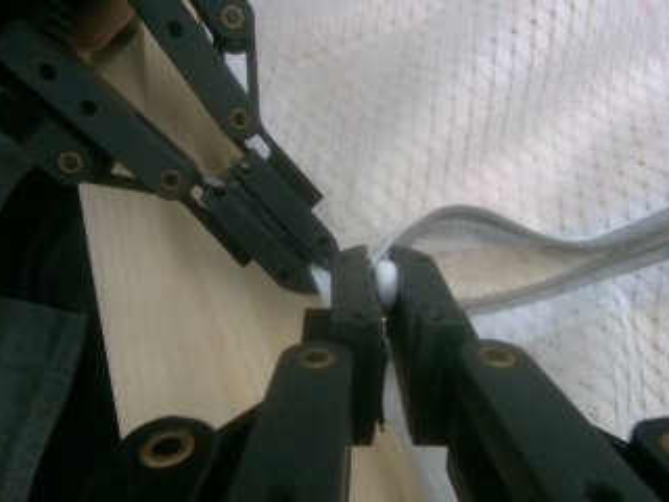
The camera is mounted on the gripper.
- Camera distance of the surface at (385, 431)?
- 0.120 meters.
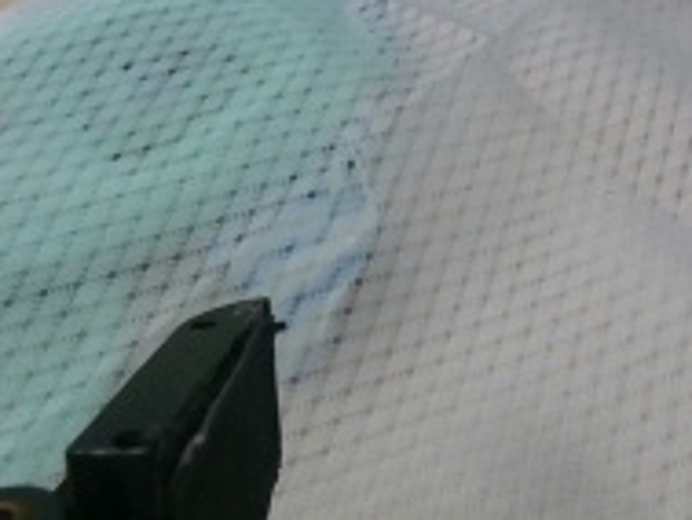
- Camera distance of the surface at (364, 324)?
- 0.197 meters.
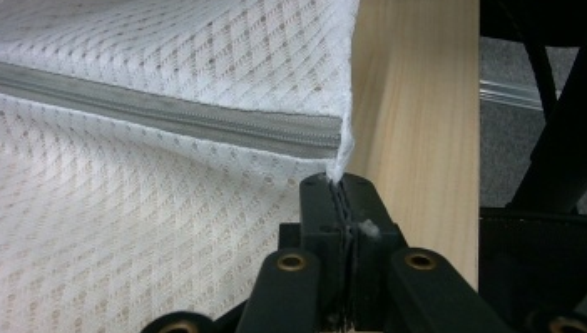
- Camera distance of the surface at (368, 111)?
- 0.163 meters.
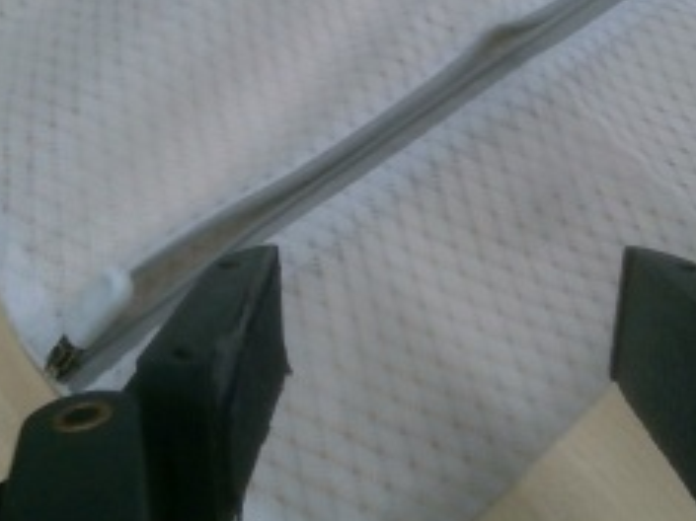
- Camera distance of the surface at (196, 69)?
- 0.188 meters.
